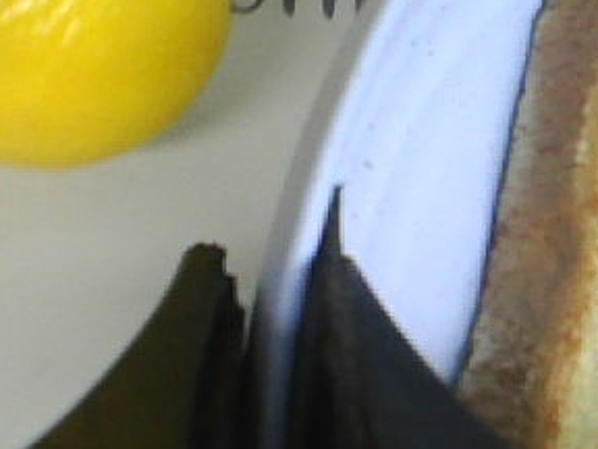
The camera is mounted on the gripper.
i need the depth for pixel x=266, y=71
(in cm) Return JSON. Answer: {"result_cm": 22.7}
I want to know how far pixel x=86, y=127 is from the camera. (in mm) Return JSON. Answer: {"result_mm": 167}
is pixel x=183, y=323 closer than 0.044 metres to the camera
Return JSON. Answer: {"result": false}
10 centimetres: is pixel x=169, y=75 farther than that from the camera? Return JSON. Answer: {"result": true}
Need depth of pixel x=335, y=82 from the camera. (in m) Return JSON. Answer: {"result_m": 0.109}
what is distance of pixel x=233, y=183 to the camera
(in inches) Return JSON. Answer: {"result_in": 8.7}
